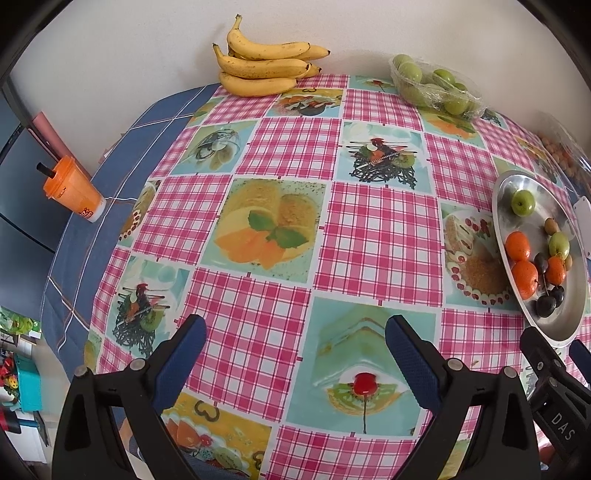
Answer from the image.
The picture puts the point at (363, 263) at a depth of 202 millimeters.
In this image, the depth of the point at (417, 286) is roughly 185 millimeters.
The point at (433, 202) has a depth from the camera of 215 millimeters.
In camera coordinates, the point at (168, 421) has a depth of 158 millimeters.
